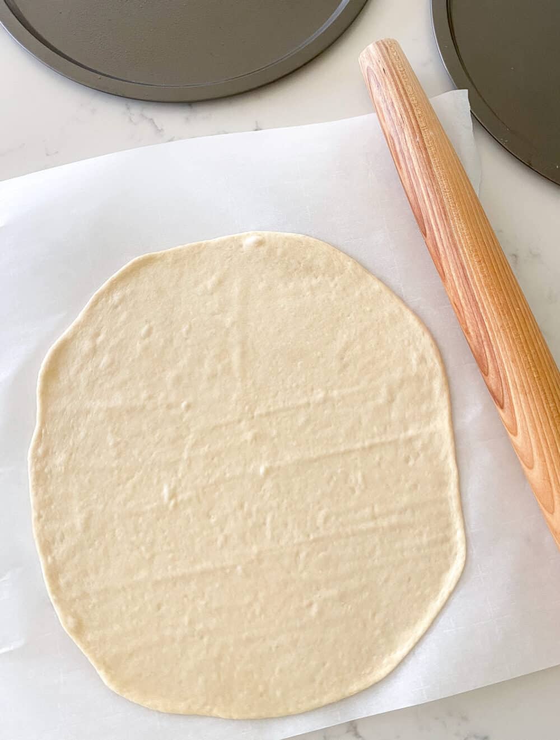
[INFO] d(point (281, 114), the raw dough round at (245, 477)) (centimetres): 29
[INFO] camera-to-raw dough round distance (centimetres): 67
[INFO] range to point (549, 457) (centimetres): 63
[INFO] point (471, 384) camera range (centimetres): 70
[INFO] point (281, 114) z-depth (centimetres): 77
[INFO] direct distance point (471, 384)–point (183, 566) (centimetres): 24
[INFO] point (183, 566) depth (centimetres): 65
